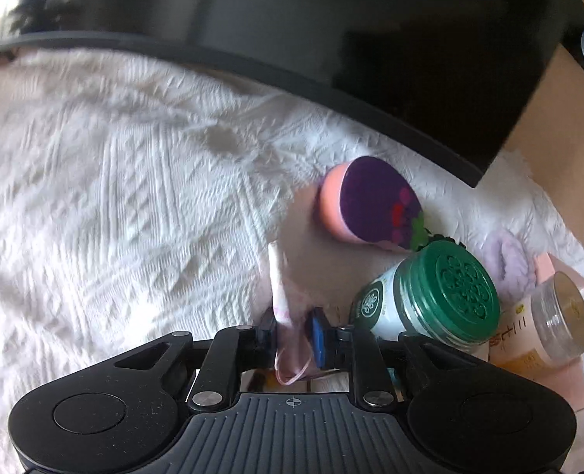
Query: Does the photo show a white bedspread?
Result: yes
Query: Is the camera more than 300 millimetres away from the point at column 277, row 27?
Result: no
